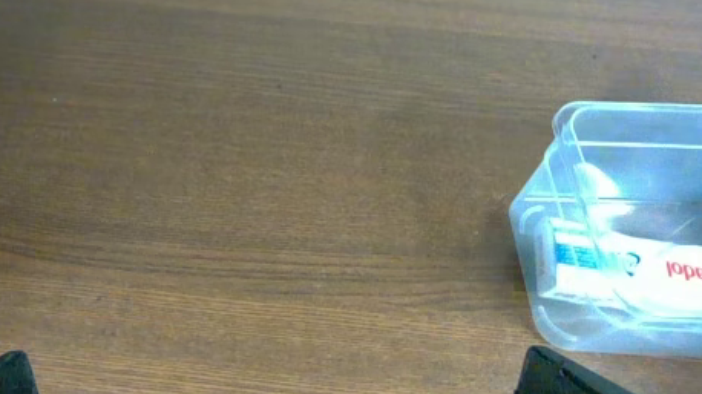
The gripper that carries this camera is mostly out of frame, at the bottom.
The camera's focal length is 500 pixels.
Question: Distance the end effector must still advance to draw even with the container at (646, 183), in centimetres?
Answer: around 26.0 centimetres

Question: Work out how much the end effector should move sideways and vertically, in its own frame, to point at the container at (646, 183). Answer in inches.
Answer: right 10.5 inches, down 3.0 inches

